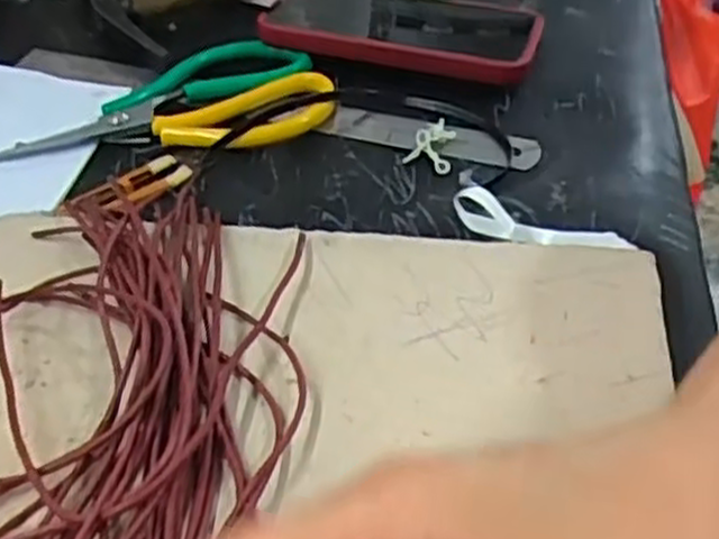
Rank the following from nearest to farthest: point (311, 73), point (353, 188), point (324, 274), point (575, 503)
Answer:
point (575, 503) < point (324, 274) < point (353, 188) < point (311, 73)

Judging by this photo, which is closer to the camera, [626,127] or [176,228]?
[176,228]

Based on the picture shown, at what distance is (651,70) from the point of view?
540 millimetres

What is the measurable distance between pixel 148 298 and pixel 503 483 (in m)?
0.198

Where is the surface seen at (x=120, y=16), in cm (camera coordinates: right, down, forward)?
(-14.9, -15.8, 54.8)

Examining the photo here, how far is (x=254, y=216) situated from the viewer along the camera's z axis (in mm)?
440

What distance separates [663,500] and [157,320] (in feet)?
0.665

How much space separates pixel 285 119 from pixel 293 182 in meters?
0.053

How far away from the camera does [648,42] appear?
1.850ft

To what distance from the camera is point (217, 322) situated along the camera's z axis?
0.358 meters

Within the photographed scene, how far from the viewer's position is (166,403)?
31.4 centimetres

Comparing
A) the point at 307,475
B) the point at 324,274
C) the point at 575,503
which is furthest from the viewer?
the point at 324,274

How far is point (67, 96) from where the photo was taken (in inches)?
20.73

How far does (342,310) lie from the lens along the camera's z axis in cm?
36.1

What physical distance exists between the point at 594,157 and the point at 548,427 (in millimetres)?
200

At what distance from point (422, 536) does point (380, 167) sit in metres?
0.324

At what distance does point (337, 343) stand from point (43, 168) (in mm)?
223

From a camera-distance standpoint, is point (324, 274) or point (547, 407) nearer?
point (547, 407)

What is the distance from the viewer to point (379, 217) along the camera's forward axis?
44.6cm

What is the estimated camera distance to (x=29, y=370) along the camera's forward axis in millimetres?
342

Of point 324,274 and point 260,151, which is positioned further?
point 260,151

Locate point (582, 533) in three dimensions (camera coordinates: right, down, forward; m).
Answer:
(0.041, 0.049, 0.164)

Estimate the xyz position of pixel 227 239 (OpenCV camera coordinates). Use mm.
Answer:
(-59, -13, 395)
